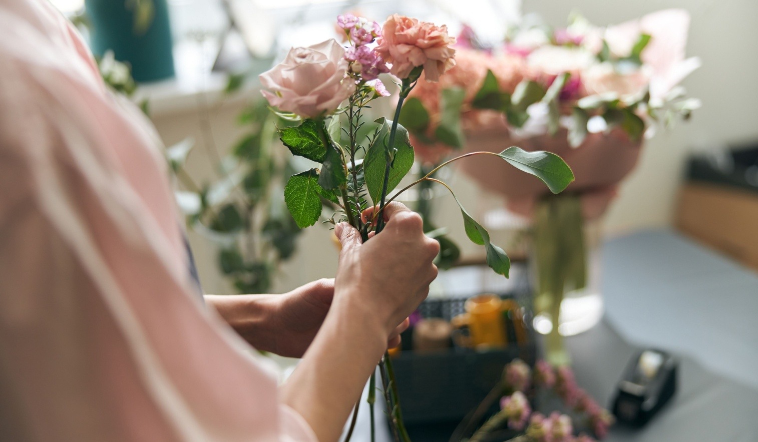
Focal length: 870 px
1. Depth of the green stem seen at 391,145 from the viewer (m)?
0.693
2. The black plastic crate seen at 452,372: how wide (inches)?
8.7
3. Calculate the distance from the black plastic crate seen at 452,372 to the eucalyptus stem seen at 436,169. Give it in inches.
24.3
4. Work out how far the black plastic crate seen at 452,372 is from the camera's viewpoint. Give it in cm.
124.5
